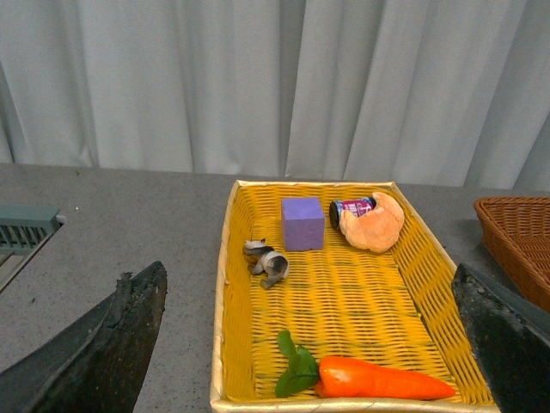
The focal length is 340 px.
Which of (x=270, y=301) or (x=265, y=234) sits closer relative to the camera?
(x=270, y=301)

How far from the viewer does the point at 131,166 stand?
732 millimetres

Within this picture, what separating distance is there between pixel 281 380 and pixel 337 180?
496mm

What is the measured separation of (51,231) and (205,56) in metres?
0.406

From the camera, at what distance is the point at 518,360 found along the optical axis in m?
0.075

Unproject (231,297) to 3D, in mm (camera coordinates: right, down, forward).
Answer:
(-47, 95, 380)

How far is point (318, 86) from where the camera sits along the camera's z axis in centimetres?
61.2

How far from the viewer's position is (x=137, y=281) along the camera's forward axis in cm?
8.6

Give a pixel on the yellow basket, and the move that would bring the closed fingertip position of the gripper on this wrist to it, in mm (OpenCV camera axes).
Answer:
(225, 259), offset (-69, 39, 311)

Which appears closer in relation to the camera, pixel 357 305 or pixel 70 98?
pixel 357 305

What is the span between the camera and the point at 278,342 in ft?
1.241

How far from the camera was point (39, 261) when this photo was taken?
495 millimetres

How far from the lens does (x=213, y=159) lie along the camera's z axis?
28.82 inches

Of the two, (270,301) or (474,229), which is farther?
(474,229)

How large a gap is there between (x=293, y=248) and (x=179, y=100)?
1.185 feet

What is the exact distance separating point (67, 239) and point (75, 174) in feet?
0.759

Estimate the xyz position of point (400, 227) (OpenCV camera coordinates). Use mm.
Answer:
(191, 24, 516)

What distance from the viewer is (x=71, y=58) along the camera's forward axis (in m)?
0.627
